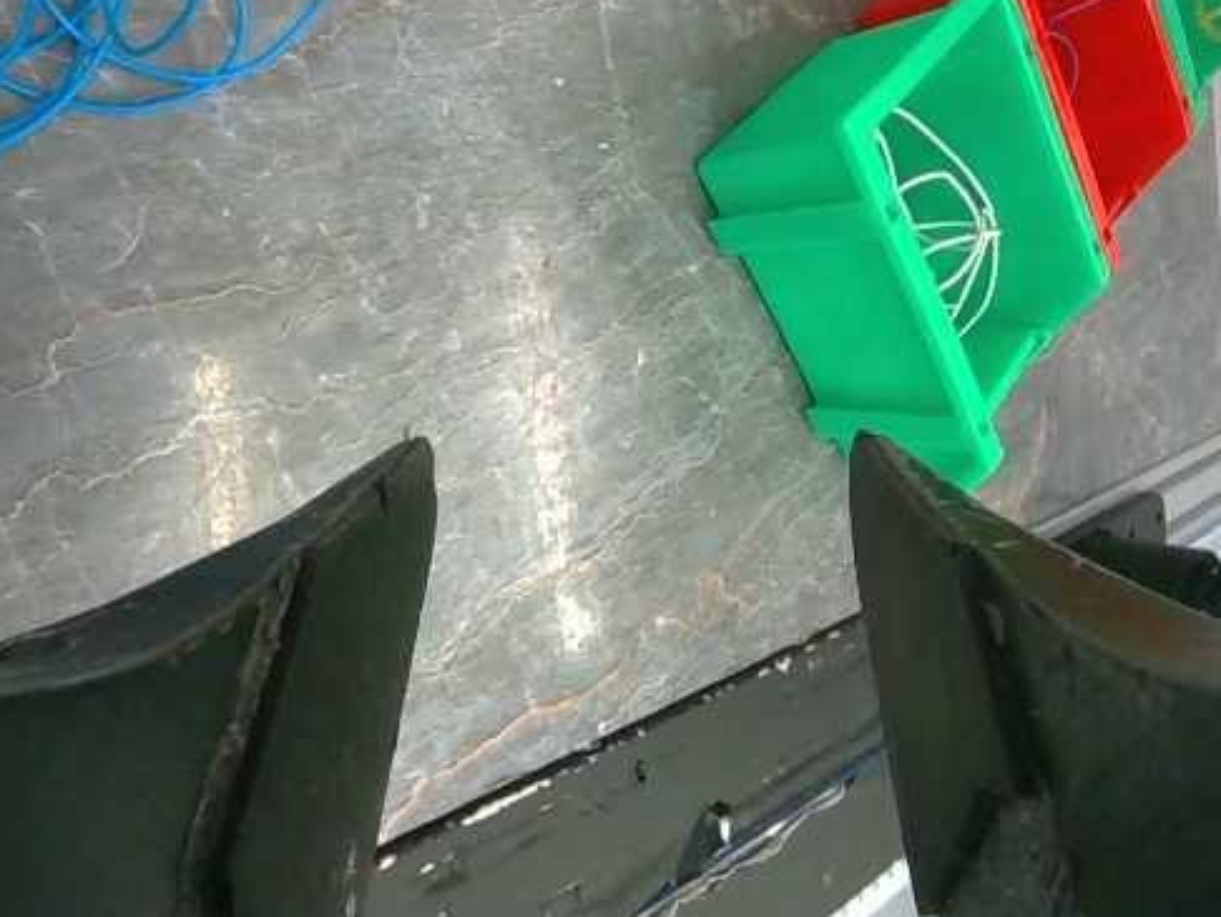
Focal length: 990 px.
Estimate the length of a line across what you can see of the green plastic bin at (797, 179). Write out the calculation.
True size ≈ 13.1 cm
Opposite edges: (780, 326), (1076, 178)
Size in pixels = √((1076 − 780)² + (326 − 178)²) = 331 px
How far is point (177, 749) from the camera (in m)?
0.069
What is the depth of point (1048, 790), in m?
0.077
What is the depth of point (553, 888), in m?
0.315
